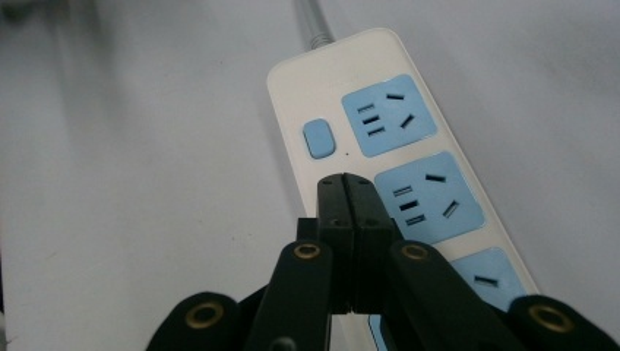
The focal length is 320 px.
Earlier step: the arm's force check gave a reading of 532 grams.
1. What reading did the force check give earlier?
The force check gave a reading of 532 grams.
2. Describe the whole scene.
A cream power strip with blue socket panels and a blue button lies at an angle on a pale surface, with a grey cord leaving its top end. A black gripper with its fingers together reaches in from the bottom and covers part of the strip.
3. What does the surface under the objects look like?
It is a plain, pale grey or white surface.
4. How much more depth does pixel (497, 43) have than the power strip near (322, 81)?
Pixel (497, 43) is 2.4 cm farther back.
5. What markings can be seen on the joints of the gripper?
The black gripper joints have brass-coloured rings on them.
